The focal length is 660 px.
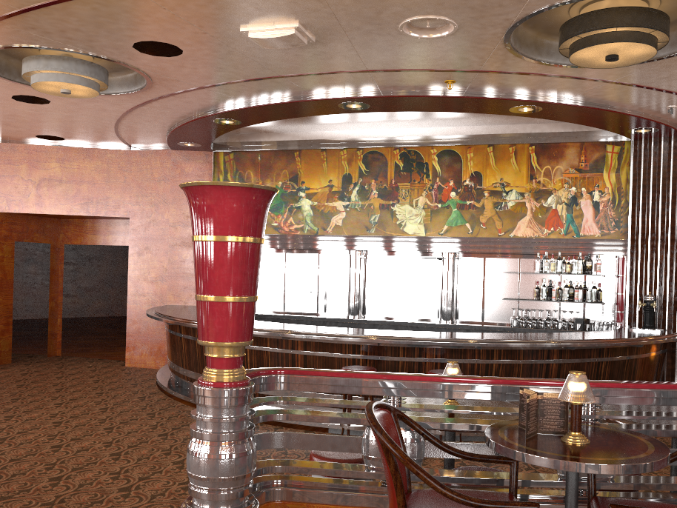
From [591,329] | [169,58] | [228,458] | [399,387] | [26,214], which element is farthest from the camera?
[26,214]

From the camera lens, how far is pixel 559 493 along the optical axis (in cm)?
275

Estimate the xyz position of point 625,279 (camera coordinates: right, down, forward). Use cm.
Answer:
(386, 34, 874)

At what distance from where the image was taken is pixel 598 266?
28.9ft

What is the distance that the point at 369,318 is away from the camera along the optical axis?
979cm

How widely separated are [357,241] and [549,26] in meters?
4.92

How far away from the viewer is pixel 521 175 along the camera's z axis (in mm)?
9219

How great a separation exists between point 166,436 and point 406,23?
14.6ft

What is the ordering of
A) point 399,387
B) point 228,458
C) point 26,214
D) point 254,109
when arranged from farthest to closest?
point 26,214, point 254,109, point 399,387, point 228,458

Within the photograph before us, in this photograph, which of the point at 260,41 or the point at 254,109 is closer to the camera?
the point at 260,41

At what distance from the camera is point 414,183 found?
31.8ft

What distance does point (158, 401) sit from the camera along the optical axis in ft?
26.7

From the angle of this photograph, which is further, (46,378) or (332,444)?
(46,378)

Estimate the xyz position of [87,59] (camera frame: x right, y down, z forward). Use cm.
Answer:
(-257, -200, 686)

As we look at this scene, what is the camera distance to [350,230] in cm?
998

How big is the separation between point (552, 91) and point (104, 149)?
7269 mm

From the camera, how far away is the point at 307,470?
2811 millimetres

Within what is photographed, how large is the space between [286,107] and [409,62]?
2.00 metres

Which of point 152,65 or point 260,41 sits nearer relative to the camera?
point 260,41

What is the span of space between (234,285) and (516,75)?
469cm

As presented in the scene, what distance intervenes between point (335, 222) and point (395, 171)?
1.20 metres

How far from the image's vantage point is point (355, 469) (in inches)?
110

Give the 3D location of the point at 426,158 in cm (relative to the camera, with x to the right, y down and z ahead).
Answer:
(129, -141, 966)
